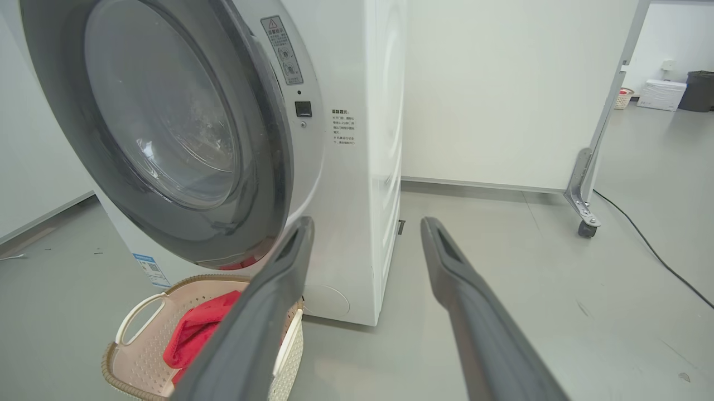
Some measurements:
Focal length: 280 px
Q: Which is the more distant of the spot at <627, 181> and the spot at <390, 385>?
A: spot at <627, 181>
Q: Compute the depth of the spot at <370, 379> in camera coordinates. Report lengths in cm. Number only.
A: 48.7
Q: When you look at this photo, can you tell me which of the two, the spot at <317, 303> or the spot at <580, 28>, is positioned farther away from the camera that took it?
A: spot at <580, 28>
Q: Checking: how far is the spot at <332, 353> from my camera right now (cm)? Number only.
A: 53.2
